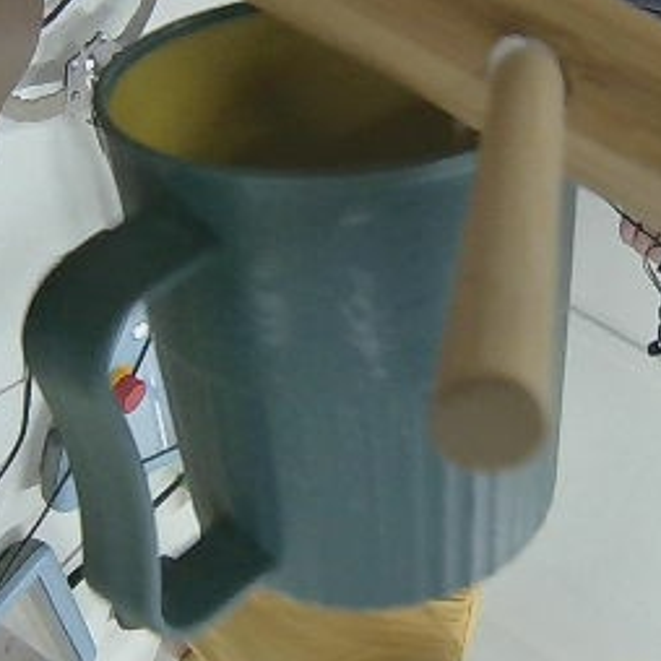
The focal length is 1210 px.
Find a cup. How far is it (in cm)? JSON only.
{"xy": [292, 186], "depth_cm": 15.3}
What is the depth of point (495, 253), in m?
0.11
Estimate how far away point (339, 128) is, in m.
0.18
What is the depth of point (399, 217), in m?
0.16
